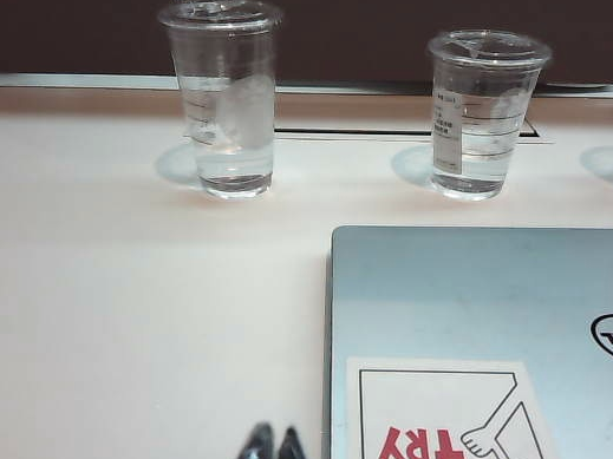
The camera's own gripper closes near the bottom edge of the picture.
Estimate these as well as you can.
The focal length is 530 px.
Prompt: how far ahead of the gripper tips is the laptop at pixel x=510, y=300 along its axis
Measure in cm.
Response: Close to 19.6 cm.

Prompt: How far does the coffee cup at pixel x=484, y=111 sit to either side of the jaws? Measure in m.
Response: It comes to 0.125 m to the right.

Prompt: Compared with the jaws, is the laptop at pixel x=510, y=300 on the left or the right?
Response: Going by the photo, right.

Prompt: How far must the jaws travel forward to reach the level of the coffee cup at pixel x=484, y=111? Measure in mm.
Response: 345 mm forward.

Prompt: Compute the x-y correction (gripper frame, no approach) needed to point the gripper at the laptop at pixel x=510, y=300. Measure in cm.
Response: Go 11.5 cm to the right and 11.2 cm down.

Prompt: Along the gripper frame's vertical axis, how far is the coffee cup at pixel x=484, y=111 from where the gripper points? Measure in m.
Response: Go 0.041 m down.

